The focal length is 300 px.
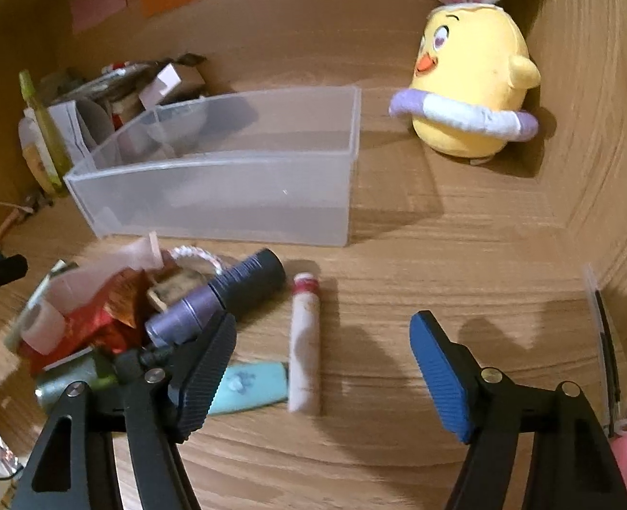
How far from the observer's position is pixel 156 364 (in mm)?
132

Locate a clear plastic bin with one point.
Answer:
[230,206]

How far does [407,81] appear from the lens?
34.3 centimetres

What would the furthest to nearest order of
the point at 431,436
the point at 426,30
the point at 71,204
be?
the point at 71,204, the point at 426,30, the point at 431,436

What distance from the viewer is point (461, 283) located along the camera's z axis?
180 millimetres

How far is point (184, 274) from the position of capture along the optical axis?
0.190 m

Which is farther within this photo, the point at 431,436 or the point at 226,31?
the point at 226,31

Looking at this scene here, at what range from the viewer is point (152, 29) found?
1.016 feet

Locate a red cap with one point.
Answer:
[305, 286]

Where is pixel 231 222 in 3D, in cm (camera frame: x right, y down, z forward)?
(-6.0, -2.4, 21.1)

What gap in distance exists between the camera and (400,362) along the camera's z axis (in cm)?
14.8

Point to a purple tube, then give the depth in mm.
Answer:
[221,297], 159 mm

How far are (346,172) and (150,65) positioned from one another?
14.29 inches

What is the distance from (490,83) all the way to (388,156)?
138 mm

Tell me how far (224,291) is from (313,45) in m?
0.347

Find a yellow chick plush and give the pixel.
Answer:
(471, 81)

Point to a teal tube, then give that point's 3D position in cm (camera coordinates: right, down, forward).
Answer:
[254, 384], at (-2.9, 6.3, 13.4)

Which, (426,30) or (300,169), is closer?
(300,169)

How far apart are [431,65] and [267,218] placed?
216mm

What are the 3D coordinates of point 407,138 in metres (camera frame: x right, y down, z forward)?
(0.116, -0.143, 0.333)

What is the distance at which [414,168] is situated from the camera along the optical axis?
0.282 metres

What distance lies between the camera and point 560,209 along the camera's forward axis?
0.210 metres

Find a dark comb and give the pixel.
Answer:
(608,345)
